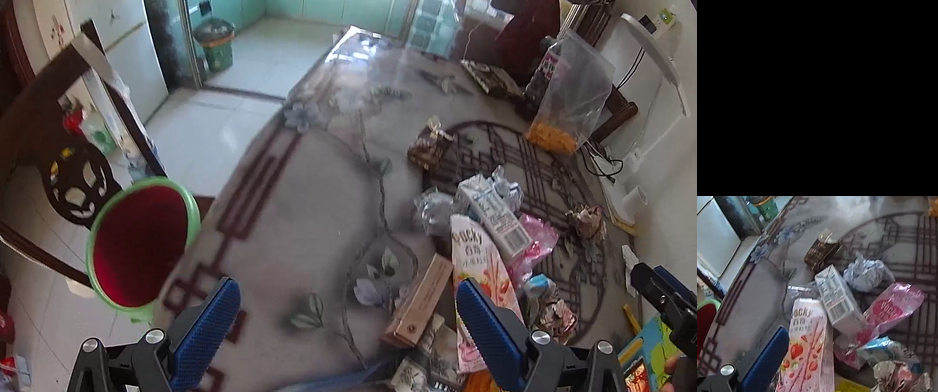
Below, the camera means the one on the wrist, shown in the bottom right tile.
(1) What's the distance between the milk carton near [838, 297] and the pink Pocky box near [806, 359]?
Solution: around 3.9 inches
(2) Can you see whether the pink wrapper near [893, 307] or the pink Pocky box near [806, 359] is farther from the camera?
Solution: the pink wrapper
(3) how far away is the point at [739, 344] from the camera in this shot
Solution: around 15.1 inches
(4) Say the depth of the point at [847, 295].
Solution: around 11.2 inches
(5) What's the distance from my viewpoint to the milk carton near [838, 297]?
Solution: around 11.2 inches
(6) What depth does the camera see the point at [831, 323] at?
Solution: around 10.5 inches
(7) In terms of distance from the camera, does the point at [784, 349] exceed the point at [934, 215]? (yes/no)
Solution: no
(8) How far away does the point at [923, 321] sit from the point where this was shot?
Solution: around 11.1 inches
